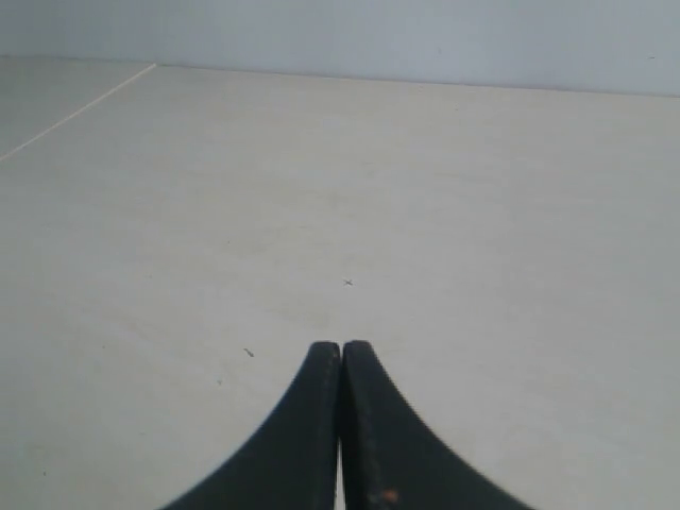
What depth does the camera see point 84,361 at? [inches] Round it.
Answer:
Maybe 18 inches.
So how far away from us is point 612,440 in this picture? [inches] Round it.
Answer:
13 inches from the camera.
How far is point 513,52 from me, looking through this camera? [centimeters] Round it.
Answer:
65 centimeters.
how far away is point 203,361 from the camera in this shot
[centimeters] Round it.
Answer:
44 centimeters.
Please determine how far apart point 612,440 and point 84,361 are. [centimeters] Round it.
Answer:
~42 centimeters
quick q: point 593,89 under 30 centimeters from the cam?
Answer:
Nope.
